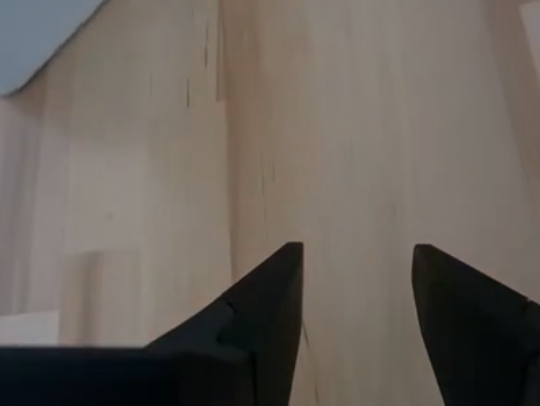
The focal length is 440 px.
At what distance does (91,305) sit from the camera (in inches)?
8.64

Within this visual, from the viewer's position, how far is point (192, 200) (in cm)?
21.2

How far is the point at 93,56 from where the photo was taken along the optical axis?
0.26 meters

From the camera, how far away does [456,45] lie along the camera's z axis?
0.18 meters

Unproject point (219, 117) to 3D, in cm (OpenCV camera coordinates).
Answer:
(-2.4, -4.1, 21.7)

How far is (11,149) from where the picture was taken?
10.35 inches

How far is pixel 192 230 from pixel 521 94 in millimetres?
154

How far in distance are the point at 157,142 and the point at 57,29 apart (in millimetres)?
96

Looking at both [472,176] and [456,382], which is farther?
[472,176]

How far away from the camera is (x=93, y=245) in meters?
0.23

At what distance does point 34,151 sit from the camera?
256 mm

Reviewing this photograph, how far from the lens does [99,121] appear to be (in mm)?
244

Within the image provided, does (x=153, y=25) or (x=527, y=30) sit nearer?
(x=527, y=30)

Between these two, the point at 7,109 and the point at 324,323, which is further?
the point at 7,109

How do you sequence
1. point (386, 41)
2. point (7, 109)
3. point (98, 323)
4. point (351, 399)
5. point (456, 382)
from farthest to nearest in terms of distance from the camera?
1. point (7, 109)
2. point (98, 323)
3. point (386, 41)
4. point (351, 399)
5. point (456, 382)

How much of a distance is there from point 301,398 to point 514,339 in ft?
0.43

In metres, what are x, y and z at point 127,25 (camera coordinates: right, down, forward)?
(-0.078, -0.099, 0.252)

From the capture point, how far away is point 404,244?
0.17 m

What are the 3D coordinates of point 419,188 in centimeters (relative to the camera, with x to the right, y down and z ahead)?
(6.1, -0.6, 17.4)

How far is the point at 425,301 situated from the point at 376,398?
3.37 inches

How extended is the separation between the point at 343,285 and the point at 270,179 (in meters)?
0.06

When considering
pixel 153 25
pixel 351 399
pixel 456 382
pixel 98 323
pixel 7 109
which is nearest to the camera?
pixel 456 382

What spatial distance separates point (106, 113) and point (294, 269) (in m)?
0.19
